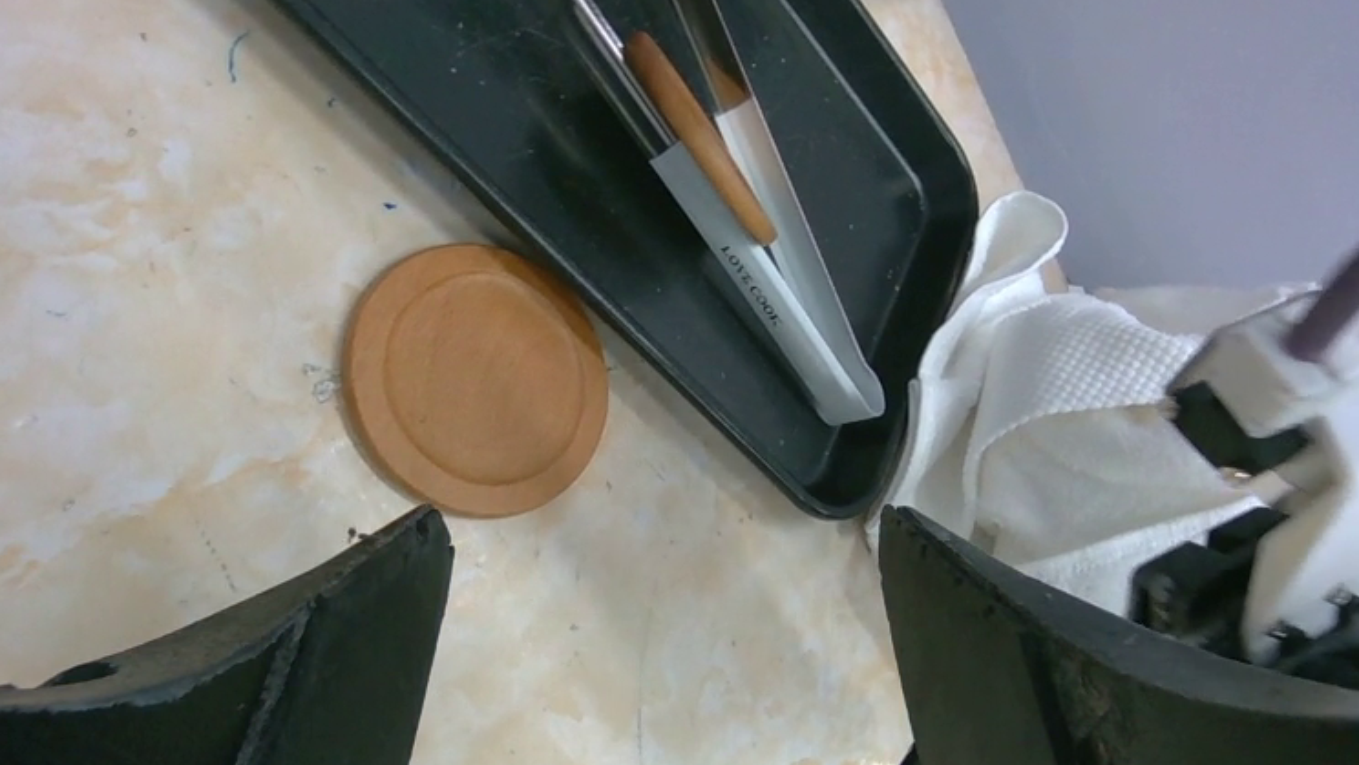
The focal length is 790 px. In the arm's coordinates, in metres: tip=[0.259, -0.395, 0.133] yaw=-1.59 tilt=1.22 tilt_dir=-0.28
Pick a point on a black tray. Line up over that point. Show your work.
Black tray: at (459, 50)
Spot straight below the gripper: (443, 569)
Error right in the picture ≈ -0.012 m (as if seen from straight overhead; perspective puts the point's pixel right of the landing spot)
Error up in the picture ≈ 0.177 m
Picture right, in the arm's axes = (cos(yaw), sin(yaw)) = (cos(-1.59), sin(-1.59)) = (-0.019, -1.000)
Picture up, in the arm's axes = (-sin(yaw), cos(yaw)) = (1.000, -0.019)
Move = error right * picture right + error up * picture up = -0.012 * (-0.019, -1.000) + 0.177 * (1.000, -0.019) = (0.177, 0.009) m
New position = tip + move = (0.259, -0.395) + (0.177, 0.009) = (0.436, -0.386) m
Length of the move = sqrt(0.177^2 + 0.009^2) = 0.177 m
Already lined up (within 0.02 m)? 0.177 >= 0.02, so no
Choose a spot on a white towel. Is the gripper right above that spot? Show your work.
White towel: at (1051, 470)
Spot straight below the gripper: (443, 569)
Error right in the picture ≈ 0.246 m
Error up in the picture ≈ 0.050 m
Picture right, in the arm's axes = (cos(yaw), sin(yaw)) = (cos(-1.59), sin(-1.59)) = (-0.019, -1.000)
Picture up, in the arm's axes = (-sin(yaw), cos(yaw)) = (1.000, -0.019)
Move = error right * picture right + error up * picture up = 0.246 * (-0.019, -1.000) + 0.050 * (1.000, -0.019) = (0.045, -0.247) m
New position = tip + move = (0.259, -0.395) + (0.045, -0.247) = (0.304, -0.642) m
Length of the move = sqrt(0.045^2 + (-0.247)^2) = 0.251 m
Lined up (within 0.02 m)? 0.251 >= 0.02, so no
